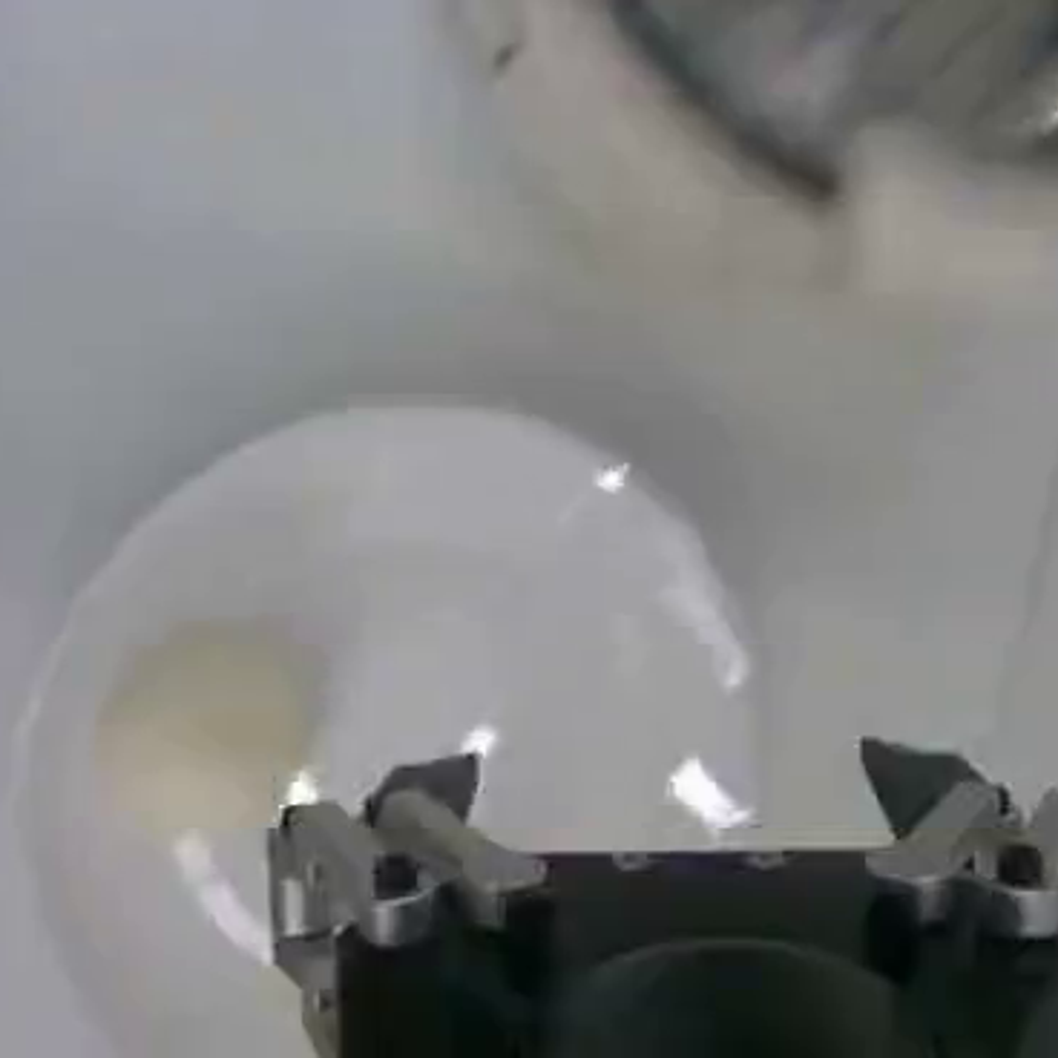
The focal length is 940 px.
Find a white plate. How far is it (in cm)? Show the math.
Position in the image: (429, 556)
Edges: (35, 873), (694, 537)
Size in the image = sqrt((694 - 35)^2 + (873 - 537)^2) = 740 px
True size: about 29.8 cm
Distance = focal length * true size / size in the image = 940 * 29.8 / 740 = 37.9 cm
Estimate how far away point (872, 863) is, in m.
0.134
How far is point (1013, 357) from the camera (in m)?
0.541
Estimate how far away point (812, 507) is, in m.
0.494
